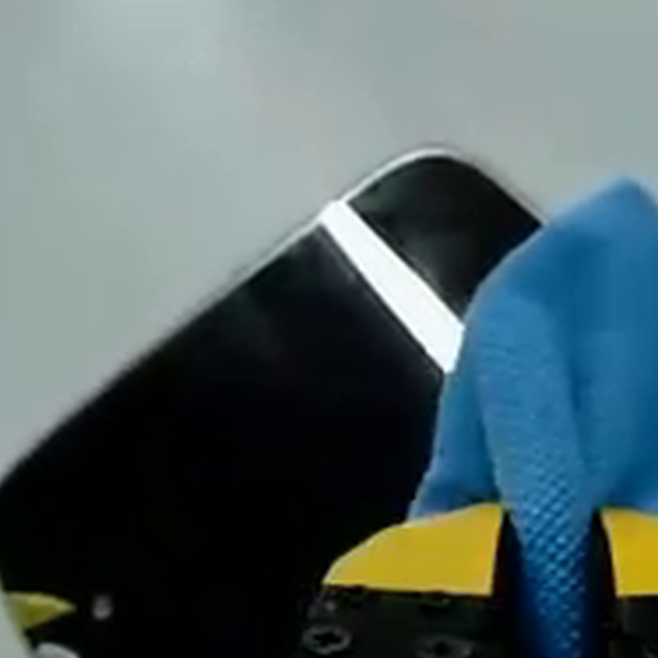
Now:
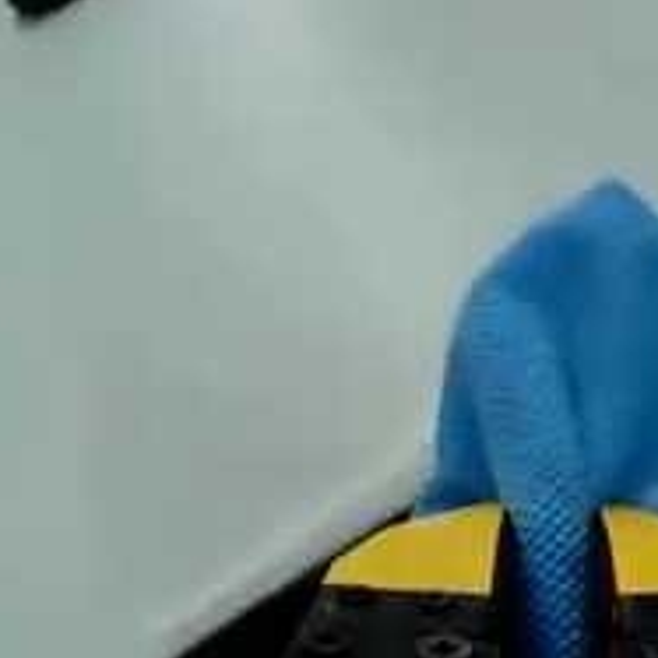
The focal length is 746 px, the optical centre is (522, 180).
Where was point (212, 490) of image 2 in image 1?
[56, 337]
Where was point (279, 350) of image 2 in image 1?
[113, 220]
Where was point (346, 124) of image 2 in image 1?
[180, 41]
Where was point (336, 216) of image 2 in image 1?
[165, 113]
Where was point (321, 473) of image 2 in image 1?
[137, 312]
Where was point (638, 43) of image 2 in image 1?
out of view
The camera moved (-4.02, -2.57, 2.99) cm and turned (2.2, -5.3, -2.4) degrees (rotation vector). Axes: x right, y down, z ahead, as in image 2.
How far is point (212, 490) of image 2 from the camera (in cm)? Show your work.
Match in image 1: (56, 337)
Lens distortion: too large to triangulate
Depth by eye ≈ 14.4 cm
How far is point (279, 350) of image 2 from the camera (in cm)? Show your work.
Match in image 1: (113, 220)
Lens distortion: too large to triangulate
Depth by eye ≈ 16.5 cm
